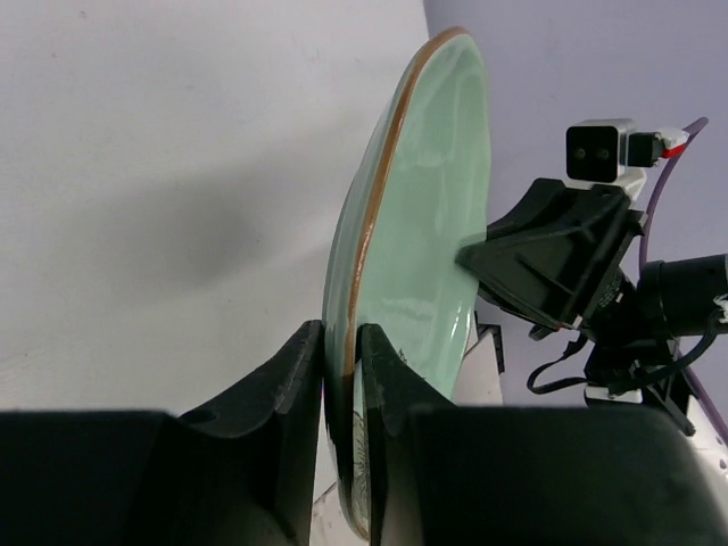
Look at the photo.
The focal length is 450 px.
Quick one: the surface at (x=231, y=267) nearer the lens than the surface at (x=592, y=239)?
no

Quick one: the surface at (x=80, y=289) nearer the lens than the surface at (x=334, y=211)?
yes

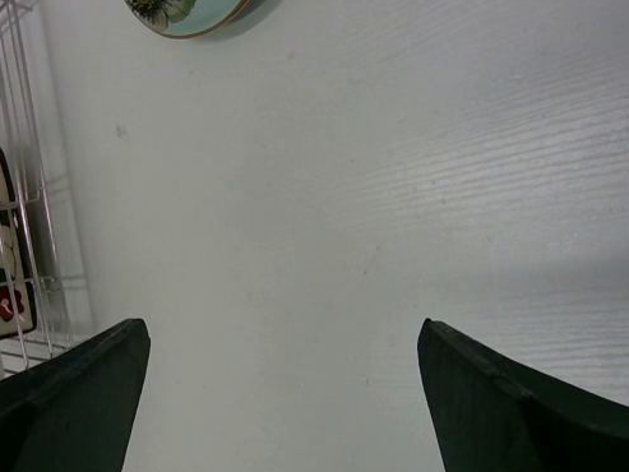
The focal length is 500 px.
Quick one: the surface at (x=600, y=401) nearer the lens than the surface at (x=82, y=165)?
yes

Quick one: the surface at (x=535, y=21) nearer the lens than the surface at (x=123, y=169)?
yes

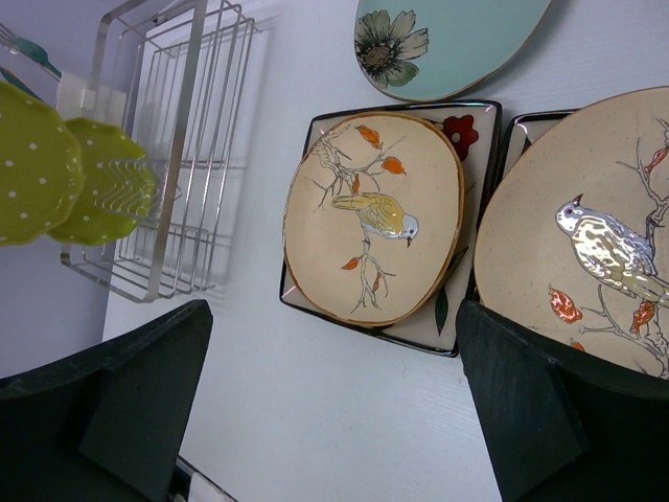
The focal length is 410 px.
Quick one: the surface at (x=485, y=356) nearer the lens than the surface at (x=21, y=365)?
yes

Quick one: the surface at (x=83, y=347) nearer the lens than the surface at (x=277, y=452)?
no

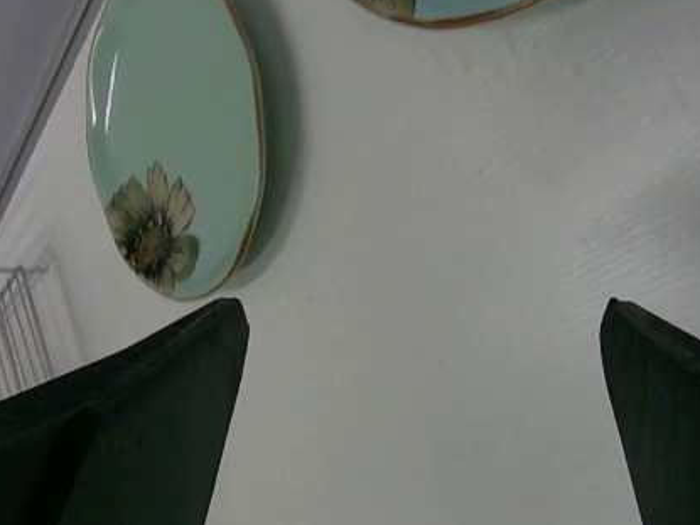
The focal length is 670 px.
Quick one: the surface at (x=71, y=404) nearer the lens than the surface at (x=189, y=31)?
yes

Quick one: the surface at (x=150, y=221) nearer the lens than the surface at (x=559, y=83)?
no

